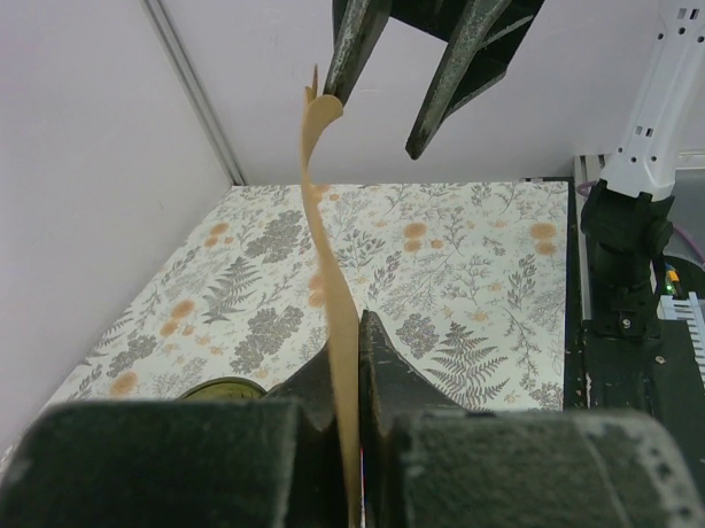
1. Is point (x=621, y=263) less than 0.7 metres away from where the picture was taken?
yes
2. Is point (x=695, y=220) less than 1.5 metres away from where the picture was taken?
yes
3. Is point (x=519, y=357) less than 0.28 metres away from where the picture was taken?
no
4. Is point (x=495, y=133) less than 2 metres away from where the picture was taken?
yes
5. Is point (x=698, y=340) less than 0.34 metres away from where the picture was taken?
no
